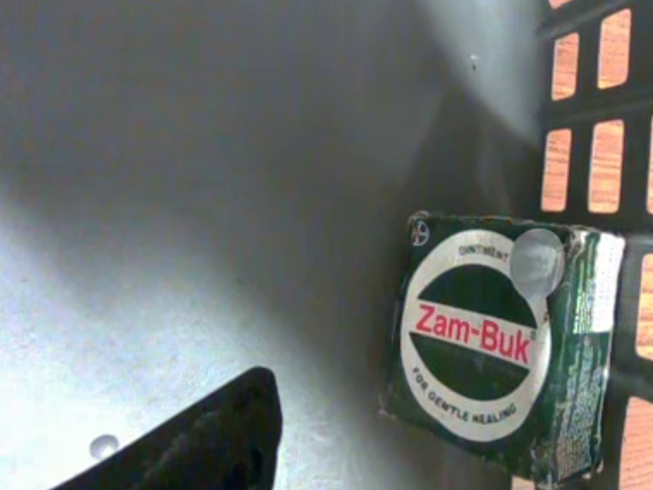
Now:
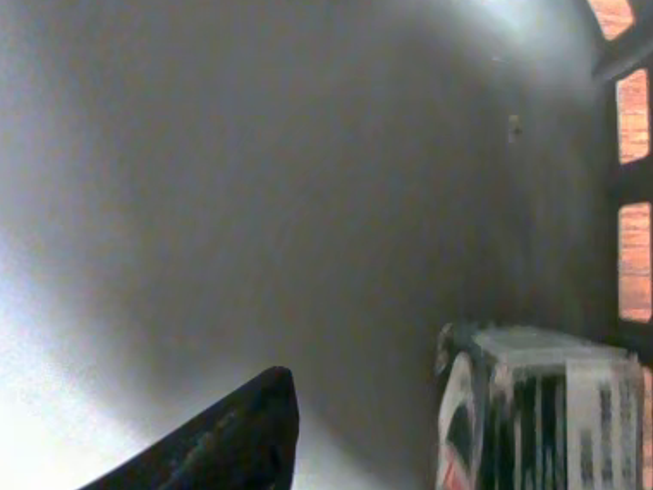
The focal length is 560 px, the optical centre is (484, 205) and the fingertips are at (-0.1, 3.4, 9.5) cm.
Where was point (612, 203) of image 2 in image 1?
[542, 129]
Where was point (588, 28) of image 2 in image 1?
out of view
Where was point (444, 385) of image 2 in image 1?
[421, 258]
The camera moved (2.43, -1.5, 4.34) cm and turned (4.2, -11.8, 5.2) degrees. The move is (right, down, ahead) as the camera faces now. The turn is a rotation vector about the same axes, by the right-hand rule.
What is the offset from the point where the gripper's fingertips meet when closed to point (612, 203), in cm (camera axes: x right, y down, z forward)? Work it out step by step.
Same point in image 1: (542, 129)
Lens distortion: small
Corrected for the turn = (542, 129) rotated by (-4.2, 11.8, -5.2) degrees = (656, 158)
Parallax in y = 158 - 203 = -45 px
Pixels from centre = 158 - 205 = -47 px
Depth = (focal length * move down - pixels from centre * move ahead) / parallax = (560 * (-1.5) - (-47) * 4.34) / (-45) = (-840 - (-203.98)) / (-45) = -636.02 / (-45) = 14.1 cm
Right of the camera = (x - centre x) * depth / focal length = (612 - 484) * 14.1 / 560 = 3.2 cm
Down from the camera = (y - centre y) * depth / focal length = (203 - 205) * 14.1 / 560 = -0.1 cm
From the fingertips = (right, down, depth) - fingertips = (3.2, -0.1, 14.1) - (-0.1, 3.4, 9.5) = (3.3, -3.5, 4.6) cm
Between the fingers? no
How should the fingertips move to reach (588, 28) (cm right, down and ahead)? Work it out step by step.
Same point in image 1: out of view, so can't triangulate
Estimated depth ~ 14.5 cm
Right of the camera = (x - centre x) * depth / focal length = (588 - 484) * 14.5 / 560 = 2.7 cm
Down from the camera = (y - centre y) * depth / focal length = (28 - 205) * 14.5 / 560 = -4.6 cm
From the fingertips = (right, down, depth) - fingertips = (2.7, -4.6, 14.5) - (-0.1, 3.4, 9.5) = (2.8, -8.0, 5.0) cm
Between the fingers? no
